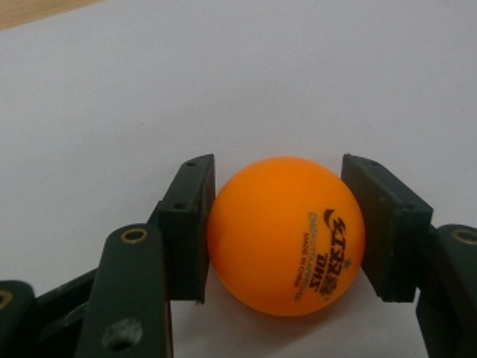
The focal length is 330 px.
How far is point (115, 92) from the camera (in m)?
0.139
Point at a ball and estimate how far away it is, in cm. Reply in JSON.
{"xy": [286, 222], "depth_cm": 6.1}
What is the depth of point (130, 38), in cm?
15.5
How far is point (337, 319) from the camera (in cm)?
9.4
